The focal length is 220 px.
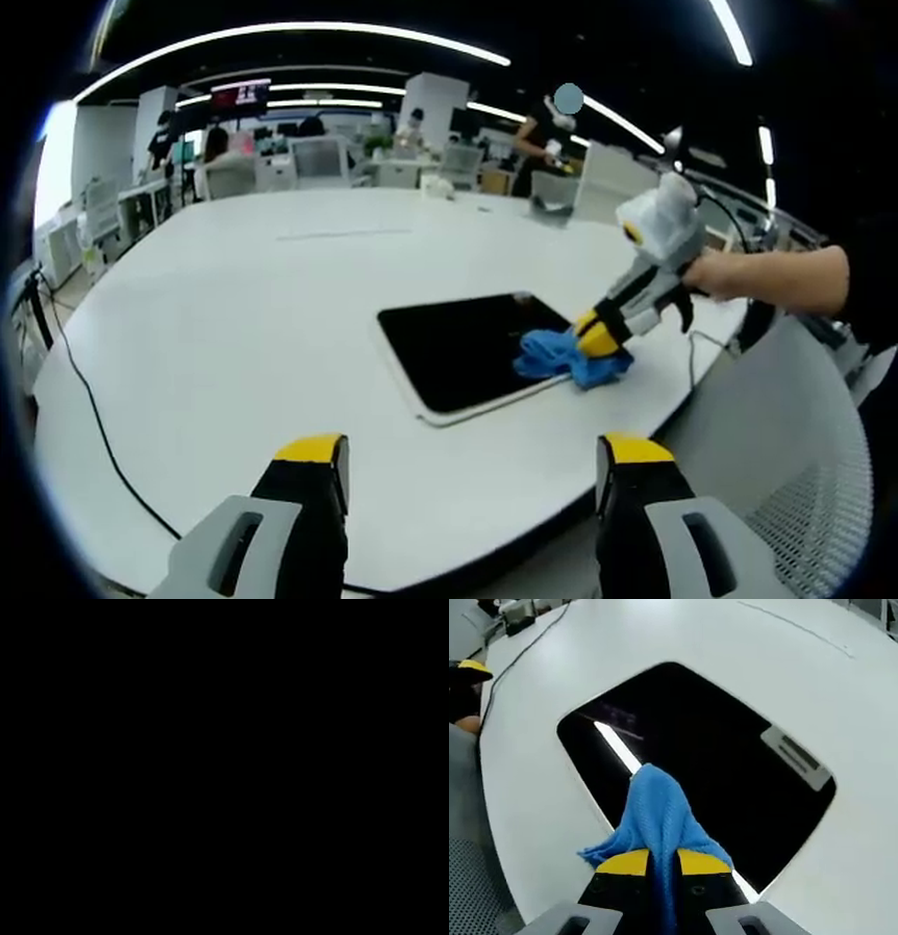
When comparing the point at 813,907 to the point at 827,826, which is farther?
the point at 827,826

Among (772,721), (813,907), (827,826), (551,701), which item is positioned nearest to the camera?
(813,907)

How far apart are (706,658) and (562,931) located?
28.3 centimetres

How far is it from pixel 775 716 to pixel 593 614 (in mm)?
456

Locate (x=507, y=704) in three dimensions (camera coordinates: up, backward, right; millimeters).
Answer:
(83, -231, -225)

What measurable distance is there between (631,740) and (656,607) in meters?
0.37

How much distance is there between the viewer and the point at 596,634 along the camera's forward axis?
12.37 inches

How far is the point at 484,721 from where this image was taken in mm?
219

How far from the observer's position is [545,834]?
14.1cm

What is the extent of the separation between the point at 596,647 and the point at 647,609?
18.4 cm

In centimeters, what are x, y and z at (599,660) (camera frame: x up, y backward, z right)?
(14.3, -26.1, -9.8)

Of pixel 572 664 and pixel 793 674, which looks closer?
pixel 793 674

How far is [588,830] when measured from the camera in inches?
5.68

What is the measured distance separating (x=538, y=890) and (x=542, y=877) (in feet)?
0.04

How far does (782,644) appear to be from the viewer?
27.6 centimetres

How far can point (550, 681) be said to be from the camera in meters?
0.25

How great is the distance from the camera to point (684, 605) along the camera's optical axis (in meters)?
0.37

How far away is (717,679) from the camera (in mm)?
224

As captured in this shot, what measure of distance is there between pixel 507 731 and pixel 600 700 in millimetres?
123

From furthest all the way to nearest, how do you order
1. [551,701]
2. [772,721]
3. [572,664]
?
[572,664] → [551,701] → [772,721]

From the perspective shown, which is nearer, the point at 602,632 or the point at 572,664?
the point at 572,664

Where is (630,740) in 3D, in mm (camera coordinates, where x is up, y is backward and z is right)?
(22, -178, -35)

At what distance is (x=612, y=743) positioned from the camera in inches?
6.99
